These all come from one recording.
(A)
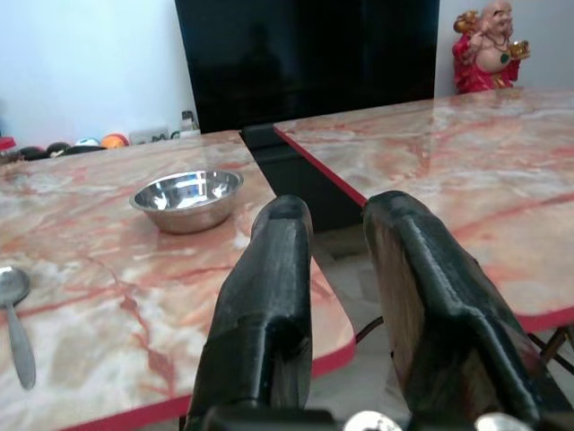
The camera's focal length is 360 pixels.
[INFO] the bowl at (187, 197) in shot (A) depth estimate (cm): 48
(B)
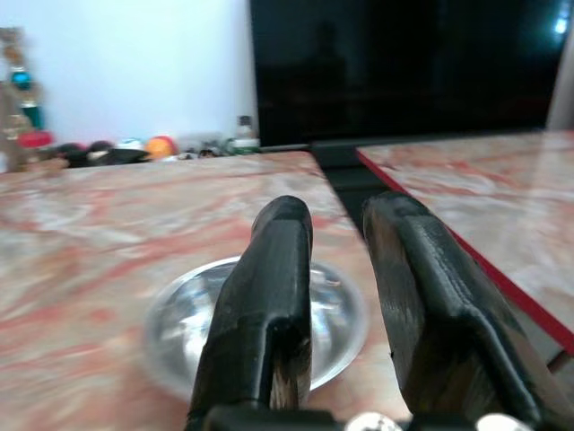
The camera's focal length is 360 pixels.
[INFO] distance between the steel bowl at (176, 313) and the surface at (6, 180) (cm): 78
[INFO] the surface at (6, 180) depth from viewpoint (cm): 78
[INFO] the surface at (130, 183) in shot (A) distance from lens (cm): 63
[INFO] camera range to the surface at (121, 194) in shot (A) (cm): 58
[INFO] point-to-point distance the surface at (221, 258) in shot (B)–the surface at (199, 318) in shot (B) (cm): 13
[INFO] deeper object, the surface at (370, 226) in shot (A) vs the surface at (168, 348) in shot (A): surface at (168, 348) in shot (A)
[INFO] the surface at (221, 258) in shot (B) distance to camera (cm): 37
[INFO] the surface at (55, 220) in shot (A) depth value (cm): 50
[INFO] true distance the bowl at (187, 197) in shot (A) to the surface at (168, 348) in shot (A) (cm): 26
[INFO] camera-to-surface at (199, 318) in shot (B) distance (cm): 24
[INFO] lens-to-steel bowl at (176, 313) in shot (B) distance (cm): 23
